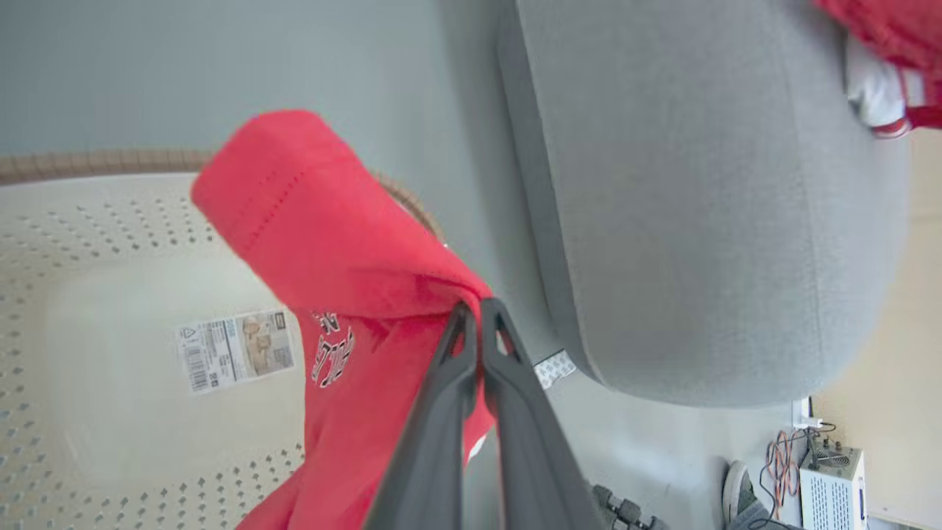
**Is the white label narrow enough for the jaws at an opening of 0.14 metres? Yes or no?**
yes

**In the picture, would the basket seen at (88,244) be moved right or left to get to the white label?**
right

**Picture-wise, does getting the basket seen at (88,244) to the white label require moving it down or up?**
down

